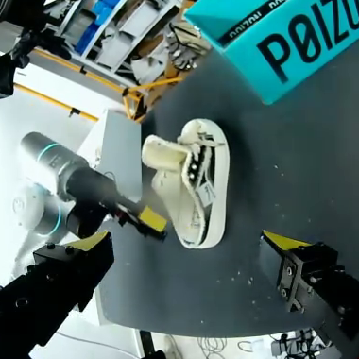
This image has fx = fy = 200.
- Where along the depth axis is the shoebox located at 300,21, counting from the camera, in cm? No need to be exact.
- 20 cm or so.
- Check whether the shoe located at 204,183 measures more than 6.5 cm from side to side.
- Yes.
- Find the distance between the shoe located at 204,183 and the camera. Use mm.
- Depth: 341 mm.
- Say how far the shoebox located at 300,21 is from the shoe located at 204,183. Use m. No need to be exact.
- They're about 0.31 m apart.
